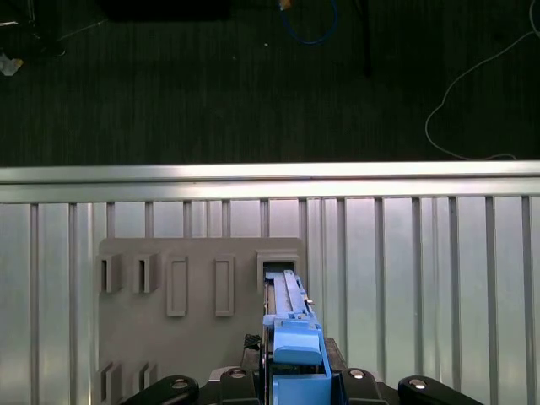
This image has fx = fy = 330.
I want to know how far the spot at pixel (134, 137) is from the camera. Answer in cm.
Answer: 114.1
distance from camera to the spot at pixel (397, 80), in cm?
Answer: 117.6
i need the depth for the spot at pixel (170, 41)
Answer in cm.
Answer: 115.0
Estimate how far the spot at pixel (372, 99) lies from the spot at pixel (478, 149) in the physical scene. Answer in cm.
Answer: 41.9
